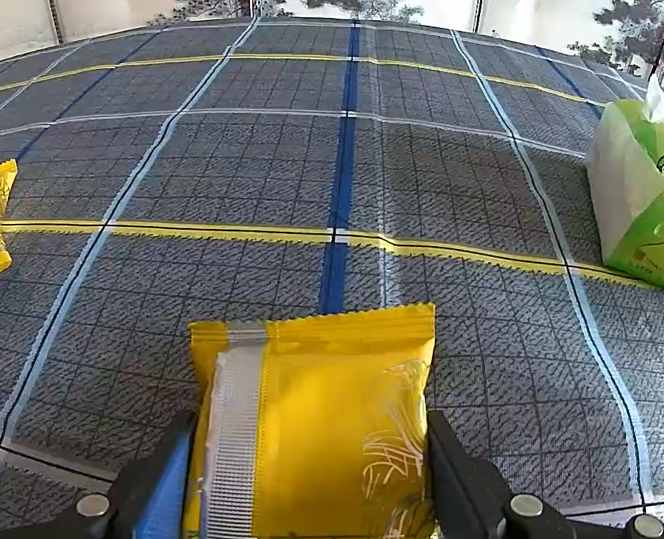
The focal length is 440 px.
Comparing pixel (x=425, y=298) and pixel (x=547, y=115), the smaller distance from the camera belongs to pixel (x=425, y=298).
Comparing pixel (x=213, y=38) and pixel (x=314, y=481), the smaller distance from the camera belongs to pixel (x=314, y=481).
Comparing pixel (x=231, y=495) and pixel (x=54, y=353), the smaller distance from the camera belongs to pixel (x=231, y=495).
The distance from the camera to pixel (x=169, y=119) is 9.8 inches.
